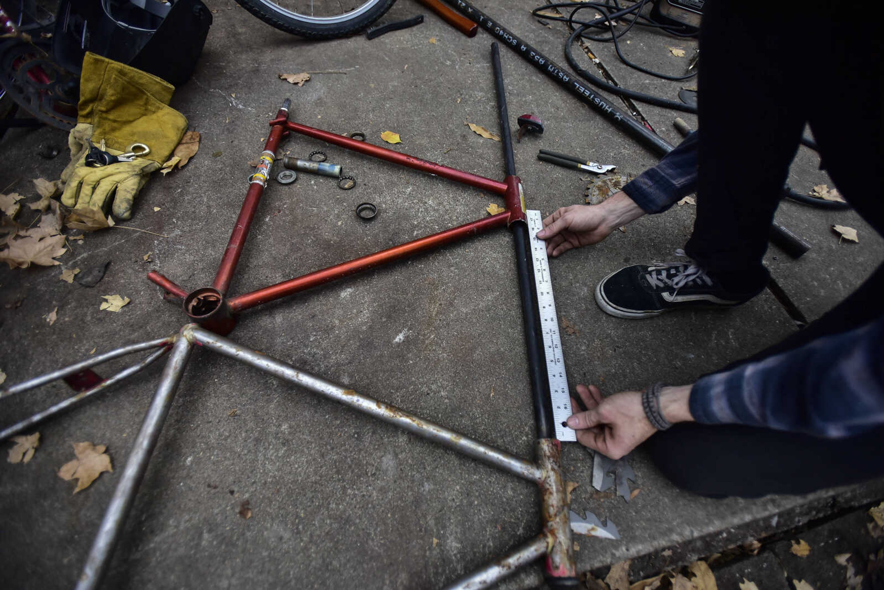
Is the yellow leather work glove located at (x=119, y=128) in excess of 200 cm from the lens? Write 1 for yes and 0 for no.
0

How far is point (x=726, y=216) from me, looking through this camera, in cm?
73.0 cm

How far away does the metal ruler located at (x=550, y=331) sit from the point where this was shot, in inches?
32.9 in

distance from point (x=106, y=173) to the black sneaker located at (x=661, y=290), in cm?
107.6 cm

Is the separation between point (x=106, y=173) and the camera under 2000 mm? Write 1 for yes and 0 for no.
1

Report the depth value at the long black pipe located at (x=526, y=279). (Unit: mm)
844 mm

